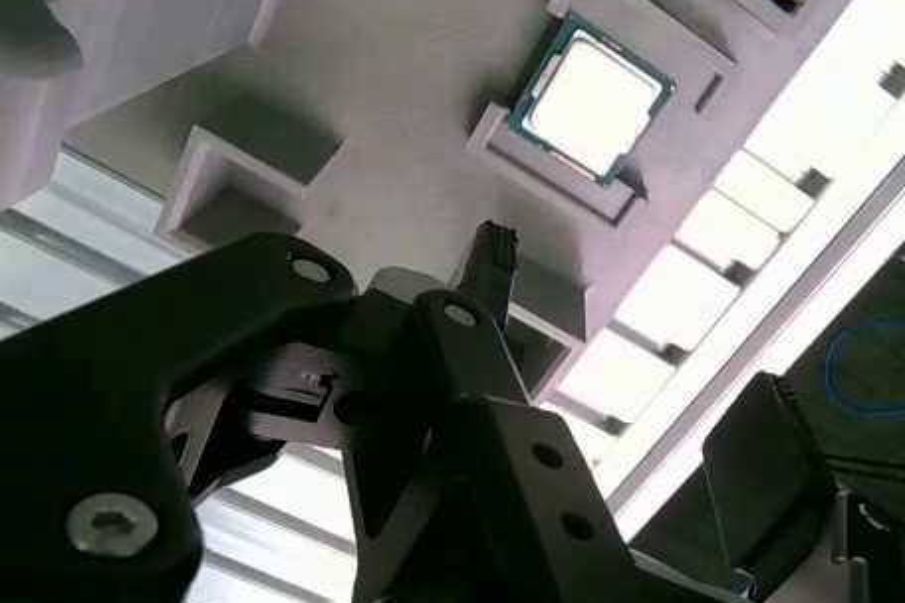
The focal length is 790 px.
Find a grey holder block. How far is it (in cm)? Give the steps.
Position in the image: (517, 157)
Edge pixels: (476, 125), (634, 221)
Size in pixels = √((634 - 476)² + (221 - 125)²) = 185 px
Actual size ≈ 5.7 cm
Depth = focal length × actual size / size in pixels = 790 × 5.7 / 185 = 24.3 cm
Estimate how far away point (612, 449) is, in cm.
32.9
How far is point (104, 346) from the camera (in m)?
0.079
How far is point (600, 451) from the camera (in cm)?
32.9
